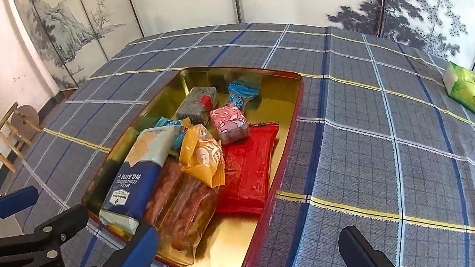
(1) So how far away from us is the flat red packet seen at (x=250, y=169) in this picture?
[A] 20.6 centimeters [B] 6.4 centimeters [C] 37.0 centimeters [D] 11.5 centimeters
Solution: [A] 20.6 centimeters
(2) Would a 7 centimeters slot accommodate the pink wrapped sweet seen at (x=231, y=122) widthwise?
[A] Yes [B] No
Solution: [A] Yes
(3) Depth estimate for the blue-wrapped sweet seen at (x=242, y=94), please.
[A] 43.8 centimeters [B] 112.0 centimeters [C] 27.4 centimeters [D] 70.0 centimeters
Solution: [C] 27.4 centimeters
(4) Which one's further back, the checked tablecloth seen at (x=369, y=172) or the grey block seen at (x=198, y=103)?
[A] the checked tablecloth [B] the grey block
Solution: [B] the grey block
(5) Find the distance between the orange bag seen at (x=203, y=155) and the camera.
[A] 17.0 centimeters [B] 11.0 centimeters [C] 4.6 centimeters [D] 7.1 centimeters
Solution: [A] 17.0 centimeters
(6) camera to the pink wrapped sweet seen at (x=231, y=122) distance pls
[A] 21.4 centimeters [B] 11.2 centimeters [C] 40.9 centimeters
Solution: [A] 21.4 centimeters
